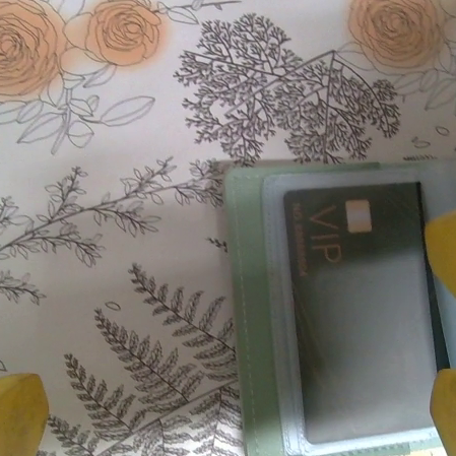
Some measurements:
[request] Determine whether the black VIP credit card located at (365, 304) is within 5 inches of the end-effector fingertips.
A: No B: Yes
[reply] B
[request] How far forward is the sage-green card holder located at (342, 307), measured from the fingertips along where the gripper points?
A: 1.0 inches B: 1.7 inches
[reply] B
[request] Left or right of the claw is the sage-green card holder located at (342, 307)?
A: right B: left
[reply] A
